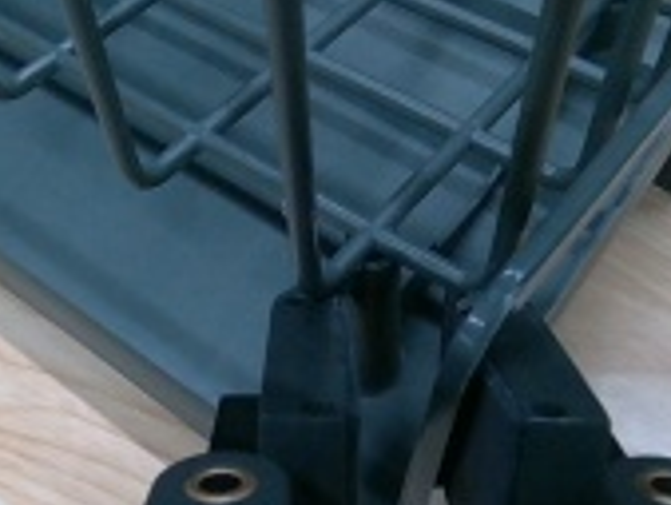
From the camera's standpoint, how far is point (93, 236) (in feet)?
0.426

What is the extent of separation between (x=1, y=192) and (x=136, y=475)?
0.050 m

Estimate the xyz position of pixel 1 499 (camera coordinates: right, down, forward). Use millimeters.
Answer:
(-53, 39, 134)

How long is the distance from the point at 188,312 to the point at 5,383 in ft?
0.156

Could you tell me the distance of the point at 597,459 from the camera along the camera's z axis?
2.82 inches

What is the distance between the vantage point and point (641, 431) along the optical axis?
136 mm

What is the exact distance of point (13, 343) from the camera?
0.151m

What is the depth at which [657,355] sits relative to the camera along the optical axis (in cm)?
14.4

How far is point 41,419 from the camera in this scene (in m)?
0.142

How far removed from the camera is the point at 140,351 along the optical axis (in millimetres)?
116

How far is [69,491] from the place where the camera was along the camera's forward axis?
0.441 ft

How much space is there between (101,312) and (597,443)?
0.075 meters

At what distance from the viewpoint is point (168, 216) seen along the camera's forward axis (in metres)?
0.130

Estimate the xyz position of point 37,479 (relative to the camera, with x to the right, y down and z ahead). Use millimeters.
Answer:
(-48, 36, 136)

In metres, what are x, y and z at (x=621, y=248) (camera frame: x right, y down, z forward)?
(0.052, -0.001, 0.158)
